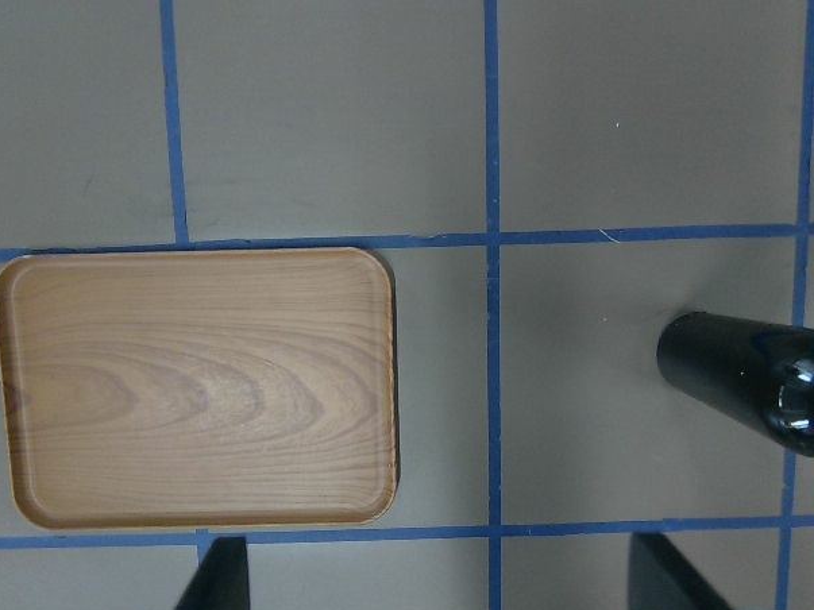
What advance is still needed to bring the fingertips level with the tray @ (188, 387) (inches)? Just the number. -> 13.4
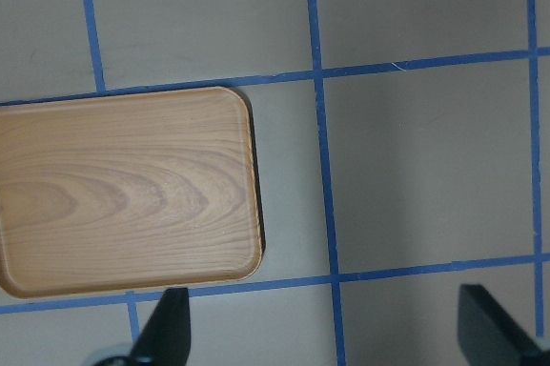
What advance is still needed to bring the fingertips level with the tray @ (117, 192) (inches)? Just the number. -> 13.5
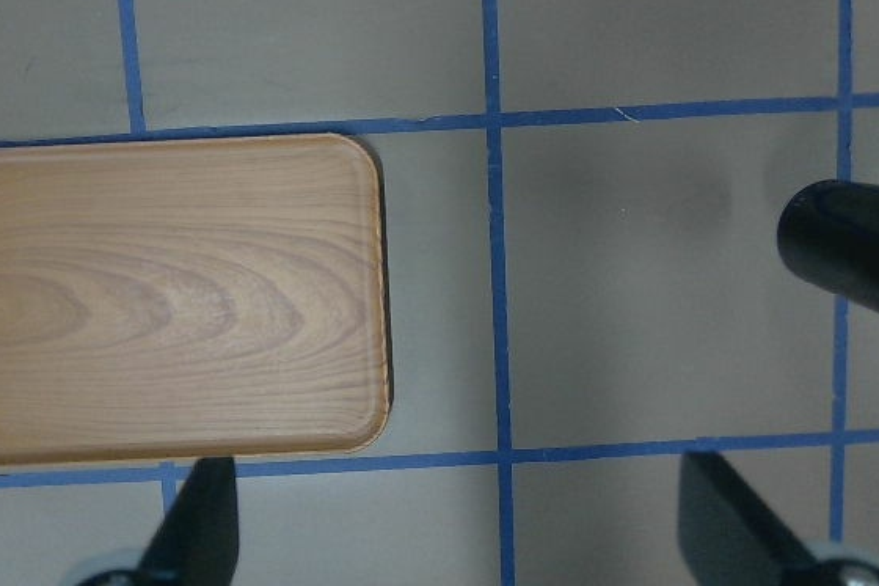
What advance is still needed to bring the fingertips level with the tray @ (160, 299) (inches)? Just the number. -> 13.6
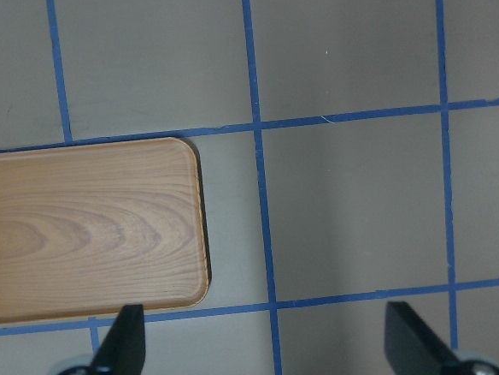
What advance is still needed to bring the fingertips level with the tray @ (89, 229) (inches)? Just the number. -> 13.9
